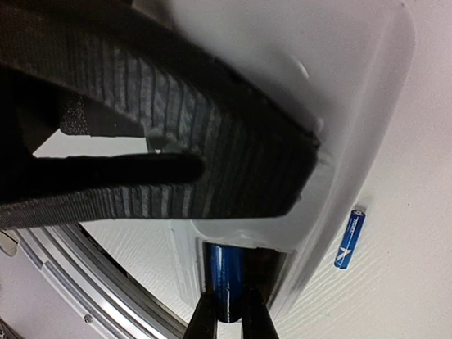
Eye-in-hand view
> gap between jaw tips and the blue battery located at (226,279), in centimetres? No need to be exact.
2 cm
